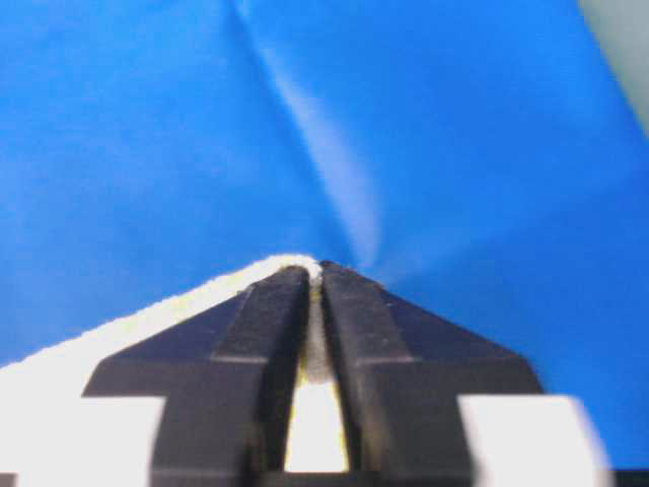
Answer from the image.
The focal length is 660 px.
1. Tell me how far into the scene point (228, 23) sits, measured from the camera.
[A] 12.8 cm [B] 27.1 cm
[B] 27.1 cm
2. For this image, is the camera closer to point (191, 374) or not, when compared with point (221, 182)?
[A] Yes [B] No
[A] Yes
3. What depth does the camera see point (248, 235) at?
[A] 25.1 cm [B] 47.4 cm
[A] 25.1 cm
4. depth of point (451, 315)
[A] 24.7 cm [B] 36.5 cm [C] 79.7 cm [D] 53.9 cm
[A] 24.7 cm
